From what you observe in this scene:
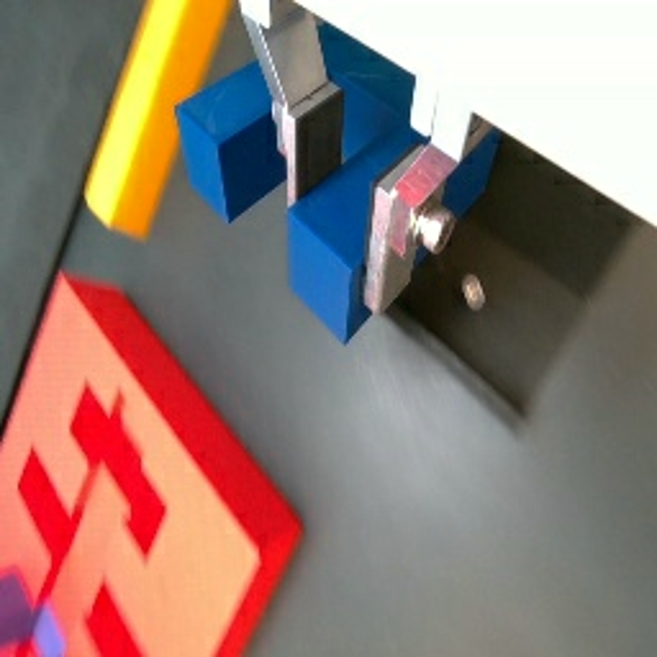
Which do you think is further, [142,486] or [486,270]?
[142,486]

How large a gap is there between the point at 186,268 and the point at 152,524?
14.8 cm

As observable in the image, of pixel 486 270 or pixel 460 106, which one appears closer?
pixel 460 106

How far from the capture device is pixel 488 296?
0.719ft

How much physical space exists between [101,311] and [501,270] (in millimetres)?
282

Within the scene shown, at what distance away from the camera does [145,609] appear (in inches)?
9.97

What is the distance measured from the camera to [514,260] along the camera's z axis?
0.215m

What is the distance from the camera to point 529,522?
210 mm

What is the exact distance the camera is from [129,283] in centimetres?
35.4

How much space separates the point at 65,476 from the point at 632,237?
375mm

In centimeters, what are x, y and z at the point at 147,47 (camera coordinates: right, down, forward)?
(-13.3, -16.4, 30.6)

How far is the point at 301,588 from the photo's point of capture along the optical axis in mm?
265

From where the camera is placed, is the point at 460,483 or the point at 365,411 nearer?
the point at 460,483

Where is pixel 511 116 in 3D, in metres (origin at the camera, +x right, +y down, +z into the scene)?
(0.034, -0.028, 0.070)

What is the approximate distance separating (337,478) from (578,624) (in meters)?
0.138

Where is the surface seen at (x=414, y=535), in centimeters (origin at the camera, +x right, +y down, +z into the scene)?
(5.5, 9.0, 23.6)

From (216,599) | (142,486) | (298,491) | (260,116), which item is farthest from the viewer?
(142,486)

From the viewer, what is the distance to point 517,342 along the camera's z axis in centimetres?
21.1

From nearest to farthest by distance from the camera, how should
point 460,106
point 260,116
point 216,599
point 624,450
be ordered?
point 460,106
point 260,116
point 624,450
point 216,599

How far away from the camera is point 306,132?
134 millimetres

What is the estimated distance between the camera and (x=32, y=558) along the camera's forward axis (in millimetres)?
306

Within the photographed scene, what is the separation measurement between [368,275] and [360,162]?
0.044 metres

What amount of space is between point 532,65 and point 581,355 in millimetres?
177
